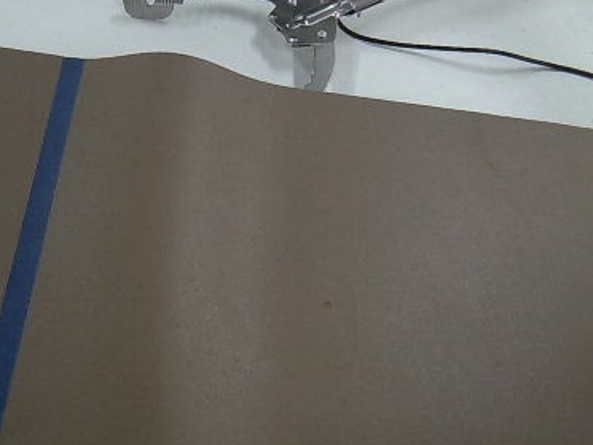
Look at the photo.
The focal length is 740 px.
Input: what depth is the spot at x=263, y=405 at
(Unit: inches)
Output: Maybe 10.7 inches.
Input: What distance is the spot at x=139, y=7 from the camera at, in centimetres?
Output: I'd say 51.0 centimetres.
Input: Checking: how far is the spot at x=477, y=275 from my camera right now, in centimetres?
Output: About 32.6 centimetres.
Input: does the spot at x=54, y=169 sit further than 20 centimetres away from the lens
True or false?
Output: True.
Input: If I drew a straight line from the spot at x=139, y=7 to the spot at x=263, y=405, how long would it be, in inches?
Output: About 13.2 inches apart.
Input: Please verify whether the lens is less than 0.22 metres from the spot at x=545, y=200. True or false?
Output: False.
